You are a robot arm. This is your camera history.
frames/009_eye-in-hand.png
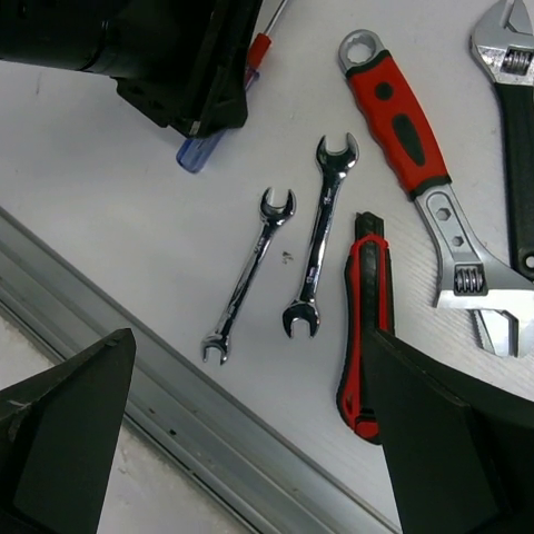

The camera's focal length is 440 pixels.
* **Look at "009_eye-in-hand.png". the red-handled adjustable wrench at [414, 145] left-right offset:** right: 11 centimeters
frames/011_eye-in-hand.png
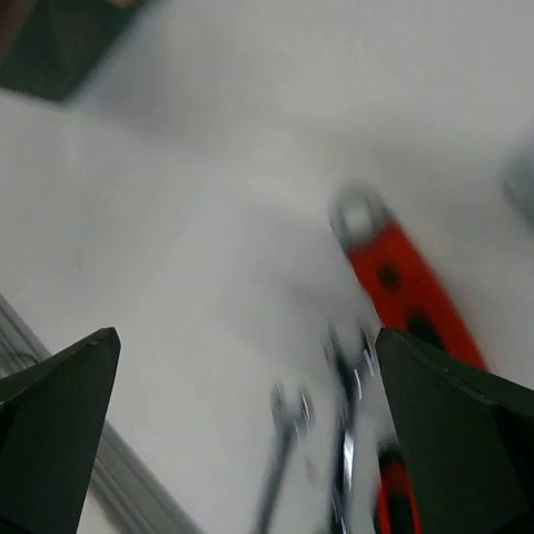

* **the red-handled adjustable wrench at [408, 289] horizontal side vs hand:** right
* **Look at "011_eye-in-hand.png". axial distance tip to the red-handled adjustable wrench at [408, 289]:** 6 centimeters
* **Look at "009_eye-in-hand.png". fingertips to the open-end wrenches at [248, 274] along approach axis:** 15 centimeters
